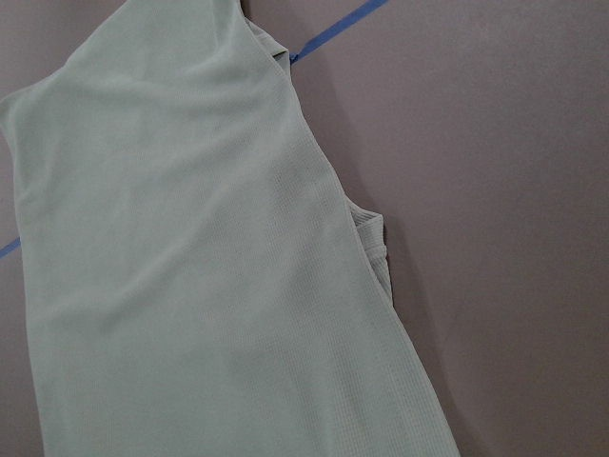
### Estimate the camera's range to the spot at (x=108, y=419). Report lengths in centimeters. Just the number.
34.5

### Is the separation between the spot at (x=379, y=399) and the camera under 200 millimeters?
no

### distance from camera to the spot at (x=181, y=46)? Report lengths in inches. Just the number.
16.2

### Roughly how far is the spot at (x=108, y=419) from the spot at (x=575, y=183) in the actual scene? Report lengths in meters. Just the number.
0.363

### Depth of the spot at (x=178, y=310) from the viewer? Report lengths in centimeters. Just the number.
33.8

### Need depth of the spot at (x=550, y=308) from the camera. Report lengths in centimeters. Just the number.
22.8

